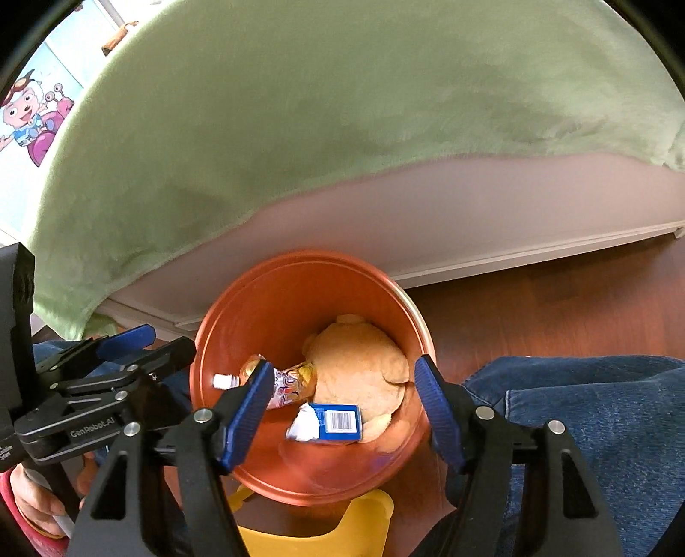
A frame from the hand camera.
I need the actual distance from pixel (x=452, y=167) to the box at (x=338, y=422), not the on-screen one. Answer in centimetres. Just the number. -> 29.8
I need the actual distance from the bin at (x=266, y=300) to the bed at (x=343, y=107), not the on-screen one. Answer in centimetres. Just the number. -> 22.3
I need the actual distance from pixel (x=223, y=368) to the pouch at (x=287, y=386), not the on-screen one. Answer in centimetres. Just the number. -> 8.9
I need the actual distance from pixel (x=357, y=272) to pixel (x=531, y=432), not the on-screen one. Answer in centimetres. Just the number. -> 19.8
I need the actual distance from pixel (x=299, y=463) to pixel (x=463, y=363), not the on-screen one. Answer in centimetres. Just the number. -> 31.4
